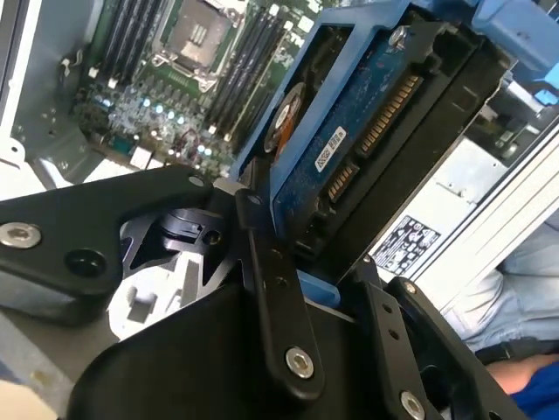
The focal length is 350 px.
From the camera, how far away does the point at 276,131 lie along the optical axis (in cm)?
17.8

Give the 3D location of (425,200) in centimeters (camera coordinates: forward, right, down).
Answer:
(33.9, 14.5, -0.7)

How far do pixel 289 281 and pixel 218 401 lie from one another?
0.034 metres

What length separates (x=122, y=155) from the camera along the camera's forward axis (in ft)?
1.375

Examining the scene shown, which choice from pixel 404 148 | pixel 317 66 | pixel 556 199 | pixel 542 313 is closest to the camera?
pixel 404 148

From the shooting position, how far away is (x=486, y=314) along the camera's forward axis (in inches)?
35.32

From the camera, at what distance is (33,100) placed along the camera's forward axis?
30.0 centimetres

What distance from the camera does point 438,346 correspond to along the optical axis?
0.103 metres

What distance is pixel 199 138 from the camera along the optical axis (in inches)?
17.17

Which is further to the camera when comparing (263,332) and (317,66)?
(317,66)

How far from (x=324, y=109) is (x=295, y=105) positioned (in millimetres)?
40

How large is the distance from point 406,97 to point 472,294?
95.0cm

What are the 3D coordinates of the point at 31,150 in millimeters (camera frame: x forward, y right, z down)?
(289, -208, -48)

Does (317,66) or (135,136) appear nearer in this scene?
(317,66)

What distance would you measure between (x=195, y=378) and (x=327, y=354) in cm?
3.4

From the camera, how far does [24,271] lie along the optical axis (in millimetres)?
61

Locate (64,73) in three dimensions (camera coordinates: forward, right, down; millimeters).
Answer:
(345, -216, -136)

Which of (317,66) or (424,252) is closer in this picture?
(317,66)

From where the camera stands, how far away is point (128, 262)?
0.308 feet

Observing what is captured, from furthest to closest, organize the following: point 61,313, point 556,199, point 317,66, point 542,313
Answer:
1. point 542,313
2. point 556,199
3. point 317,66
4. point 61,313

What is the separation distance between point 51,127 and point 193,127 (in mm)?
151

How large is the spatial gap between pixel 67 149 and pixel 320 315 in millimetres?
333

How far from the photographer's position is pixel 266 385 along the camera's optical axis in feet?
0.210
